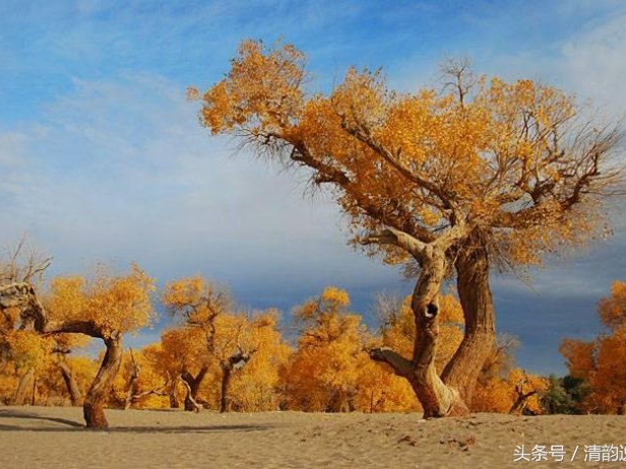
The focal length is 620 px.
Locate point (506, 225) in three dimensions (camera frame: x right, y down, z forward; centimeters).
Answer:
(721, -32, 2316)

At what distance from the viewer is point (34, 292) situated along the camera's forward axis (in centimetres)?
2767

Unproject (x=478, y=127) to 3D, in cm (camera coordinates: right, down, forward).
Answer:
(581, -377, 2189)

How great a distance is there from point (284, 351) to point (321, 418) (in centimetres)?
2587

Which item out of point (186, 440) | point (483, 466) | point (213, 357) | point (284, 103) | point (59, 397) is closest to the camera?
point (483, 466)

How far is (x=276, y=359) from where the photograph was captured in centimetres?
5898

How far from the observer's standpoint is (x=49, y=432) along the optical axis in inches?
1002

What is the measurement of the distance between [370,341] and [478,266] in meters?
29.4

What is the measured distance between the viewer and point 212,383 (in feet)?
216

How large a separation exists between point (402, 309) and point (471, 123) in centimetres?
3686

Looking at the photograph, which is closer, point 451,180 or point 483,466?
point 483,466

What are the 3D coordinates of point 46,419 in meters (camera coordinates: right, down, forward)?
(-13.20, 9.17, 30.87)

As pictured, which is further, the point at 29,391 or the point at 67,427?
the point at 29,391

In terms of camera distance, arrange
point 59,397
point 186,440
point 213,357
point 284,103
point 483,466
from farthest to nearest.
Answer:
point 59,397
point 213,357
point 284,103
point 186,440
point 483,466

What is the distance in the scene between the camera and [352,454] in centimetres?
1484

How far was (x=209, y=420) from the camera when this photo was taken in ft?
108

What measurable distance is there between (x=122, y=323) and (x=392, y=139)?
15494mm

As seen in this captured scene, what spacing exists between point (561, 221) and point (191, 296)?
28.6 m

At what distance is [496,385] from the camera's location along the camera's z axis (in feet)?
188

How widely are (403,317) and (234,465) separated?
142 ft

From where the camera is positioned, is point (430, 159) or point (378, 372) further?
point (378, 372)

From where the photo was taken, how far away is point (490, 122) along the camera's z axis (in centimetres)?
2279

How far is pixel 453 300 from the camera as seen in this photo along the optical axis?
2110 inches
